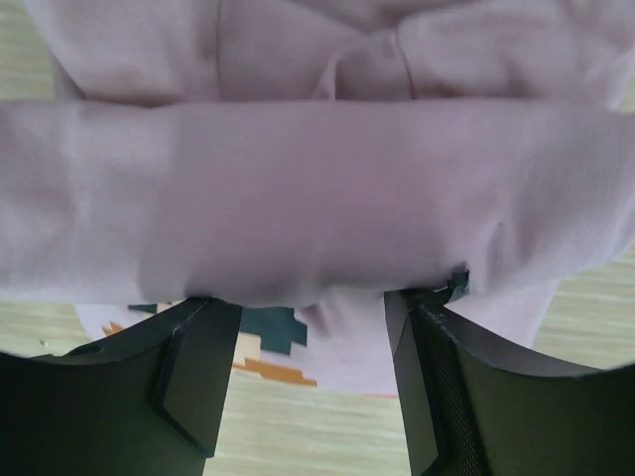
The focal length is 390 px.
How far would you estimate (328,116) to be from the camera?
129mm

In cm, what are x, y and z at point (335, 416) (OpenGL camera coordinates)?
(1.2, -12.3, -26.4)

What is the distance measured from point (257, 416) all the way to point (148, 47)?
23.7 centimetres

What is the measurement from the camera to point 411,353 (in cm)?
11.1

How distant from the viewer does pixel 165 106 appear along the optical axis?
0.132m

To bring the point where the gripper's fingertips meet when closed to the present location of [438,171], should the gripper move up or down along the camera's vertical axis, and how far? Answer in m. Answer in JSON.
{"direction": "up", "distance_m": 0.040}

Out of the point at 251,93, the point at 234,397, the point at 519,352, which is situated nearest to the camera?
the point at 519,352

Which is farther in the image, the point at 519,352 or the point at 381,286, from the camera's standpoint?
the point at 381,286

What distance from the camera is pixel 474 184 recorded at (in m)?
0.129

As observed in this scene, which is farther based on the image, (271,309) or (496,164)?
(271,309)

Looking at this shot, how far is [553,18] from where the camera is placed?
0.432ft

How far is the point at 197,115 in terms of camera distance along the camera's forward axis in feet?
0.425

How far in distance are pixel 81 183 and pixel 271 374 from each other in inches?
4.40

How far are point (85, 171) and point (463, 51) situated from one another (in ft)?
0.450

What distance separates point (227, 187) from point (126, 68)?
55 mm

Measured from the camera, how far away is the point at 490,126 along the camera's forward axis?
0.128 metres

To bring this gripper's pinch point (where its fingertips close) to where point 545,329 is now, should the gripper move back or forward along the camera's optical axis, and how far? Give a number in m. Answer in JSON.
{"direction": "forward", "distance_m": 0.065}

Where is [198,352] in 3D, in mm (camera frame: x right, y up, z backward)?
(-31, -29, -99)

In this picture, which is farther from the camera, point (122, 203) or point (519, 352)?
point (122, 203)

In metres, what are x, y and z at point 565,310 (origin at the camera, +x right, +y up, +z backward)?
(0.132, -0.039, -0.207)

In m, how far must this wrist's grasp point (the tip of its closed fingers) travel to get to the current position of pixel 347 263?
0.022

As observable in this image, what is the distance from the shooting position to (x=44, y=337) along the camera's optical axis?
0.247 m

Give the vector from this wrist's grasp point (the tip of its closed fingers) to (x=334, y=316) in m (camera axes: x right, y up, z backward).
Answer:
(0.009, -0.014, -0.009)

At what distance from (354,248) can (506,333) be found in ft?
0.296

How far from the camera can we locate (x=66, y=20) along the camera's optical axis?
12.4 centimetres

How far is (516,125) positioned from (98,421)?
0.451 feet

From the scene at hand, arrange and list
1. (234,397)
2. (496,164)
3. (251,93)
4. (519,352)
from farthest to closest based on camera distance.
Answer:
(234,397) → (251,93) → (496,164) → (519,352)
